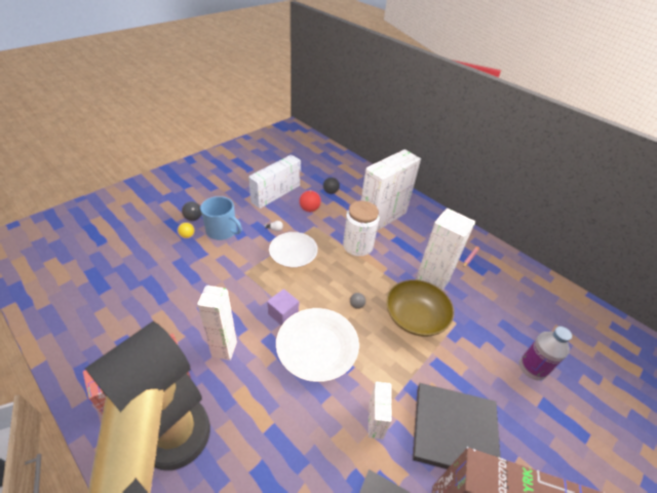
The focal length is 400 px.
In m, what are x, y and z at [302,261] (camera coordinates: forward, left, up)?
(1.056, 0.070, -0.040)

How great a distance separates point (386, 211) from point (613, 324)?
24.95 inches

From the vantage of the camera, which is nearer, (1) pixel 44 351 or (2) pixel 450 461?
(2) pixel 450 461

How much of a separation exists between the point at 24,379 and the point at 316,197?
1.37m

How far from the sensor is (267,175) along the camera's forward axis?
3.814ft

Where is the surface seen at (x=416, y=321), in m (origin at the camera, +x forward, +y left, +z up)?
(0.944, -0.209, -0.179)

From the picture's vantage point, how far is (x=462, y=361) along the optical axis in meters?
0.88

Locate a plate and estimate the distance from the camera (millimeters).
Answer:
(317, 344), 883 millimeters

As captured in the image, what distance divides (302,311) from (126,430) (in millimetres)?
472

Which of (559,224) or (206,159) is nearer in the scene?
(559,224)

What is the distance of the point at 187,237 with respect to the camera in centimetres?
108.0

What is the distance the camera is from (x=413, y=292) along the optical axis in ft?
3.26

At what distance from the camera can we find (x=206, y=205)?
109.1 cm

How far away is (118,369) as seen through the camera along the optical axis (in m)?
0.51

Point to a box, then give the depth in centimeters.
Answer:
(390, 186), 107.0 centimeters

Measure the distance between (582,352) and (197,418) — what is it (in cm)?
85.3

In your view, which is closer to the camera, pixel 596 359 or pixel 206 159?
pixel 596 359

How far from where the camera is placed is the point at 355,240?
1.05 m

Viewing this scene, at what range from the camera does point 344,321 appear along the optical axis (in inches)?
35.83

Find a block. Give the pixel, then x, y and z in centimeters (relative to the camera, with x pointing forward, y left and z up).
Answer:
(282, 306), at (89.2, 10.3, -13.5)
